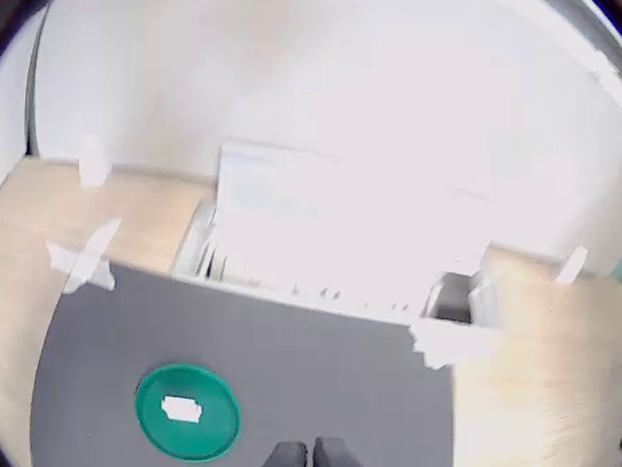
Question: Could you estimate how far pixel 597,299 is from the camera?
Answer: Around 43.7 cm

Question: Could you estimate how far pixel 176,148 is from the camera?
Answer: Around 39.0 cm

Question: Could you estimate how far pixel 538,152 is from the camera?
Answer: Around 33.4 cm

Question: Could you estimate how far pixel 287,99 is from the camera?
Answer: Around 34.0 cm

Question: Could you estimate how far pixel 374,6 is from the camera?
Answer: Around 25.5 cm

